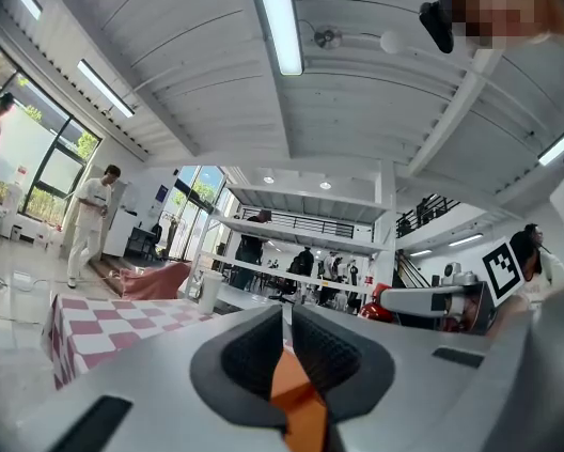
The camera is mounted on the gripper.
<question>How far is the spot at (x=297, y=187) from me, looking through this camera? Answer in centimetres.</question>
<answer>760.2 cm</answer>
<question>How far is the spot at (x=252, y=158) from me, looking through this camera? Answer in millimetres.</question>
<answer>2630 mm</answer>
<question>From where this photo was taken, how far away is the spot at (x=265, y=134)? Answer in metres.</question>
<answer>2.289 m</answer>
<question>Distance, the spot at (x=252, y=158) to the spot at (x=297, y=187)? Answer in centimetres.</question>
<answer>517.3 cm</answer>
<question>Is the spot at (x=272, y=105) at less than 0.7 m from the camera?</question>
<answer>no</answer>
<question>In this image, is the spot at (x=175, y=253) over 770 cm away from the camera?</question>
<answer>no</answer>
